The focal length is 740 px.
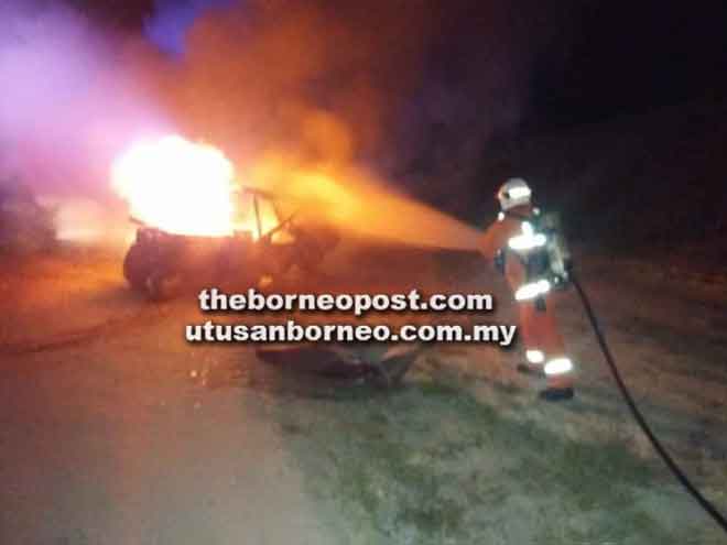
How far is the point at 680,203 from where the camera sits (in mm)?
14133

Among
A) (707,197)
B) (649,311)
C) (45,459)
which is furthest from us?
(707,197)

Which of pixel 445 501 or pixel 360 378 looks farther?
pixel 360 378

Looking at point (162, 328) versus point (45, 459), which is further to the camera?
point (162, 328)

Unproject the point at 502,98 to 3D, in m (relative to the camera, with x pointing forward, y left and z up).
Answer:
(21.61, -4.08, 5.09)

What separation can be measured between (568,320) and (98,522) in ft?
20.8

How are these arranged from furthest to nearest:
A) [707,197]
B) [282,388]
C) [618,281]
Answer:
[707,197], [618,281], [282,388]

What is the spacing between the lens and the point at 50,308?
385 inches

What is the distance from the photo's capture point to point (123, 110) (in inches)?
704

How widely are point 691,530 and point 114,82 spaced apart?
17432 mm

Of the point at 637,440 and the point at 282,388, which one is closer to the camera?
the point at 637,440

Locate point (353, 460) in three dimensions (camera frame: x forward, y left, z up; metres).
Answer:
(5.20, 0.07, -1.33)

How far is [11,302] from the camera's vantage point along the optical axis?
10.2 metres

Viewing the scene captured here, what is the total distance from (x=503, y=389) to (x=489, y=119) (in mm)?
16418

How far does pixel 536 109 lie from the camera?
21.8m

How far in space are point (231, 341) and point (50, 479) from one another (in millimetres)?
3388

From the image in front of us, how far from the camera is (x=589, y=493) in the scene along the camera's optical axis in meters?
4.78

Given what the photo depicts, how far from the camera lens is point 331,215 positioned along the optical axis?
12.3m

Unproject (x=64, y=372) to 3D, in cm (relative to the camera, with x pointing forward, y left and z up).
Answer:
(704, 285, -96)

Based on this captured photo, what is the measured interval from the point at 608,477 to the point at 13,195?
668 inches

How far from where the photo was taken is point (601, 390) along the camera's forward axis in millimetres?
6695

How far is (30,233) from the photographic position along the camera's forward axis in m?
15.5

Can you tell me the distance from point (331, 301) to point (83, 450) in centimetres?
515
